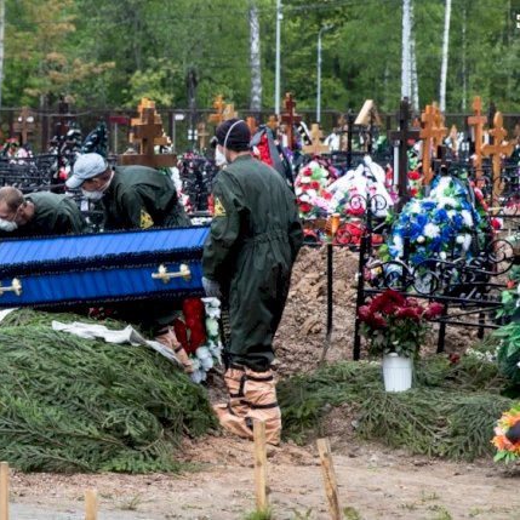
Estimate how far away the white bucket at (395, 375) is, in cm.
1007.8
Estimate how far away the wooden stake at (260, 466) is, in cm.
707.0
